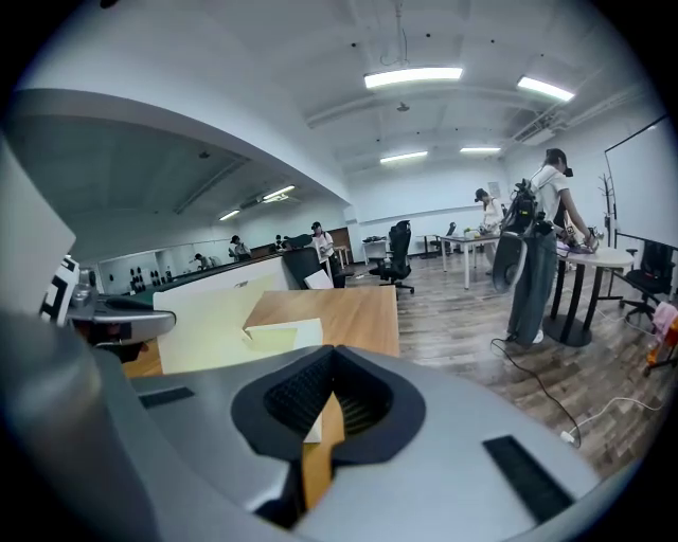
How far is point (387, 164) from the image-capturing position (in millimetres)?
4363

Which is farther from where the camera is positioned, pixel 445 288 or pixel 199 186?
pixel 199 186

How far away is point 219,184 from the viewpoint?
3.718m

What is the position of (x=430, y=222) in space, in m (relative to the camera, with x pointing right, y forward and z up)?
(2.909, 4.502, 1.401)

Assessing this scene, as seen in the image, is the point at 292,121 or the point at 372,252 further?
the point at 372,252

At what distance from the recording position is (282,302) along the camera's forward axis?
0.808 metres

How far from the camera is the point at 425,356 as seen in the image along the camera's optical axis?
1116mm

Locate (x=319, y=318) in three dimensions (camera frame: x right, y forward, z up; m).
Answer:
(-0.069, 0.583, -0.191)

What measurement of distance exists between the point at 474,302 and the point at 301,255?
2203 millimetres

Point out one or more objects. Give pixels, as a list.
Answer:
- raised cover (212, 327)

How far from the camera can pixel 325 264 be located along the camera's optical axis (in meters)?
3.006

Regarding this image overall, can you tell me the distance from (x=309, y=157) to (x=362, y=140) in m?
1.846

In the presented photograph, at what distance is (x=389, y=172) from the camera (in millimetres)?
4409

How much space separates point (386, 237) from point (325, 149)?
3008 millimetres

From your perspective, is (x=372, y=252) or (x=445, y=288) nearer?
(x=445, y=288)

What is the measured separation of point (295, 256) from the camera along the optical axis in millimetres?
1592

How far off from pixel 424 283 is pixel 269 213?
5.482 m

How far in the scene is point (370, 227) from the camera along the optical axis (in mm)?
5059
